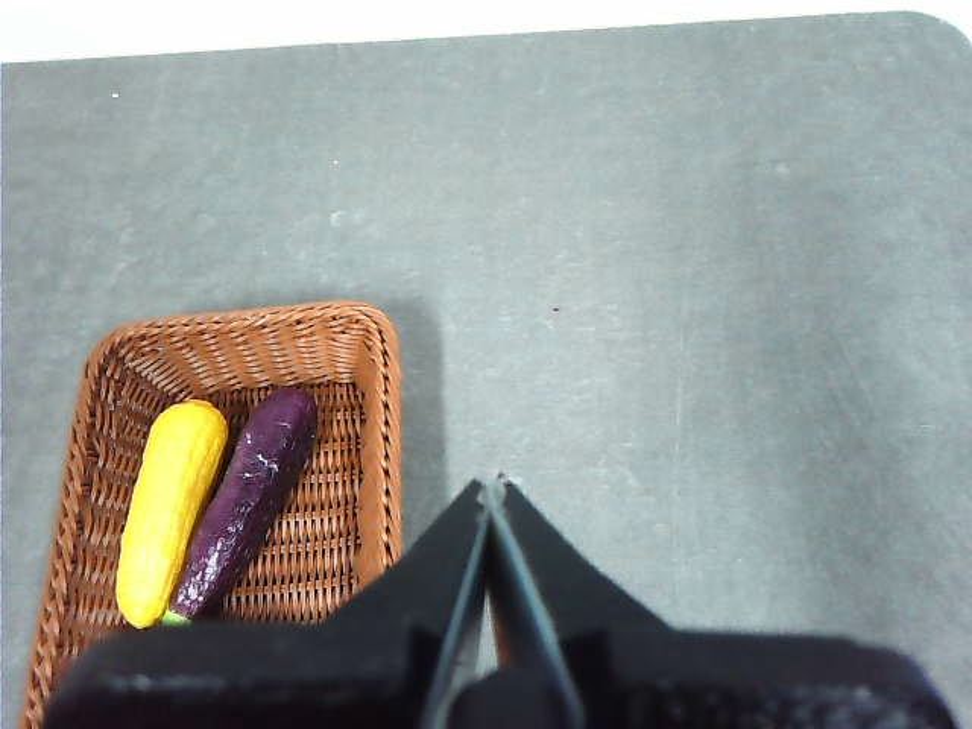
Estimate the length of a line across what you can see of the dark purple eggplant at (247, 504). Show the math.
True size ≈ 3.5 cm
Endpoints: (217, 490), (273, 517)
Size in pixels = √((273 - 217)² + (517 - 490)²) = 62 px
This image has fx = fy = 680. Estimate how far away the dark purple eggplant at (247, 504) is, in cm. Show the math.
Depth = focal length · true size / size in pixels = 680 · 3.5 / 62 = 38.4 cm
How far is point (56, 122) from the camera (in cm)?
57.7
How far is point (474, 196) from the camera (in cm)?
54.0
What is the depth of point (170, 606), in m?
0.376
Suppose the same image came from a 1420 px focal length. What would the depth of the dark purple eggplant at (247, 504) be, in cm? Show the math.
Depth = focal length · true size / size in pixels = 1420 · 3.5 / 62 = 80.2 cm
